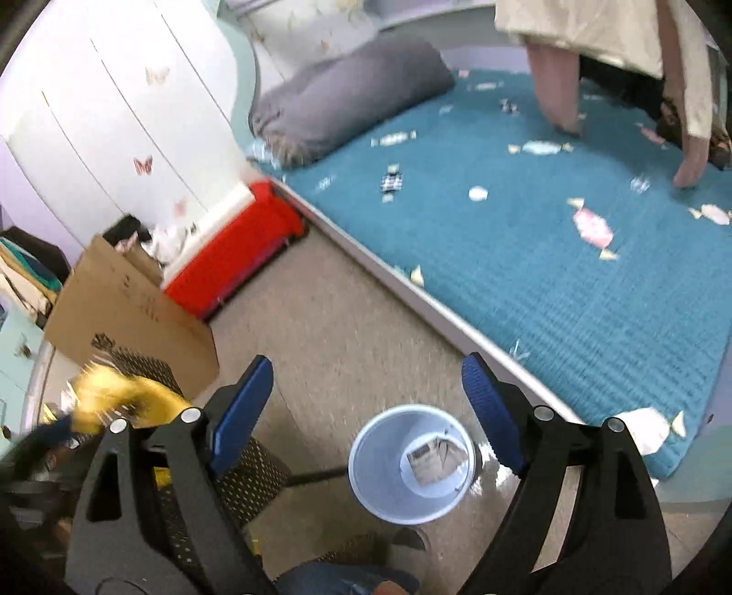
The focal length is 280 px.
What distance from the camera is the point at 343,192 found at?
777mm

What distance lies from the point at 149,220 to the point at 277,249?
815 millimetres

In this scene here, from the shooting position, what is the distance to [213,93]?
109.1 centimetres

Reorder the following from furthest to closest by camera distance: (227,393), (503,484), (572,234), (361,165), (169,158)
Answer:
(169,158) > (361,165) > (503,484) > (572,234) > (227,393)

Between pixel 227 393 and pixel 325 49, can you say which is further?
pixel 325 49

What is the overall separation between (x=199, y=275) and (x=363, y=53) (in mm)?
1294

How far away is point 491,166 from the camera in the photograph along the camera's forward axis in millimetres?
590

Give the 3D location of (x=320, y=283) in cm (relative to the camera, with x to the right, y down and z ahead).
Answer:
(-20.8, 0.5, 123.5)

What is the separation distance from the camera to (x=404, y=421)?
568mm

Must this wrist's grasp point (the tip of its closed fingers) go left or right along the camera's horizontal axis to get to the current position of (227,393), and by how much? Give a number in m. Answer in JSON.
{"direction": "left", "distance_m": 0.050}

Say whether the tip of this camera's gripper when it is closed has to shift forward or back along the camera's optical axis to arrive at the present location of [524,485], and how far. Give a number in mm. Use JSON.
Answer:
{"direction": "back", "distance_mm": 83}

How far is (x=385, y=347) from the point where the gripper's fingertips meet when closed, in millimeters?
812

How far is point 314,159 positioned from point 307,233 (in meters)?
0.582

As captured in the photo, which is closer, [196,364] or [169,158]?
[196,364]

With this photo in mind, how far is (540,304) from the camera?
1.158 ft

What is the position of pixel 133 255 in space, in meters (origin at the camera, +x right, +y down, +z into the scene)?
(-1.145, -0.130, 1.018)

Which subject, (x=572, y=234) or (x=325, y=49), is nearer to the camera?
(x=572, y=234)

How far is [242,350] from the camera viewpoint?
1.183 meters

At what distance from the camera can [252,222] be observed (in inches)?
50.10

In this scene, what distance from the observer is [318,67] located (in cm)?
121.8

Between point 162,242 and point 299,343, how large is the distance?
0.911m

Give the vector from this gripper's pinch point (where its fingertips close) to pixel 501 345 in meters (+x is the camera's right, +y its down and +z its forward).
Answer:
(0.187, 0.054, 0.233)

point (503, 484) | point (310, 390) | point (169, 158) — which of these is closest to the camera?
point (503, 484)

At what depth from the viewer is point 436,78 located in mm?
974

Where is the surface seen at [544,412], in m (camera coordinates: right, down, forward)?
(0.056, 0.041, 0.070)

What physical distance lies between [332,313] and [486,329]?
78.3 centimetres

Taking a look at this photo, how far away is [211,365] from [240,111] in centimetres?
132.4
